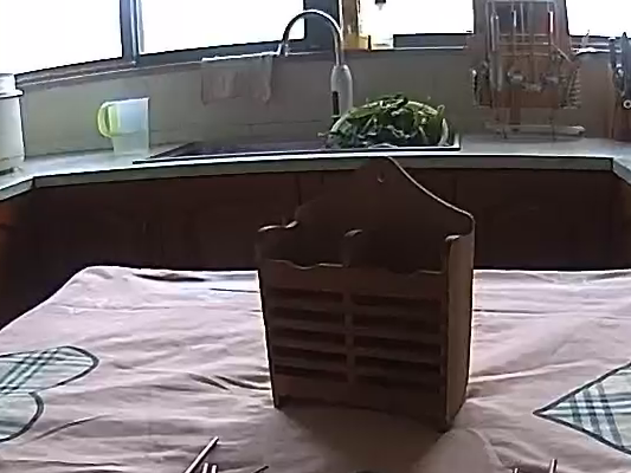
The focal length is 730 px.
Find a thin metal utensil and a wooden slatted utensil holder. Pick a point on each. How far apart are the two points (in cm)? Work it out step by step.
Thin metal utensil: at (195, 464), depth ≈ 47.6 cm
Wooden slatted utensil holder: at (366, 287), depth ≈ 50.8 cm
Difference across the image ≈ 16.5 cm
Depth difference = 50.8 − 47.6 = 3.2 cm
Distance = √(difference across the image² + depth difference²) = √(16.5² + 3.2²) = 16.8 cm
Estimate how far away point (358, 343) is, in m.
0.527
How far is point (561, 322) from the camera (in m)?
0.708
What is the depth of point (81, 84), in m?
2.226
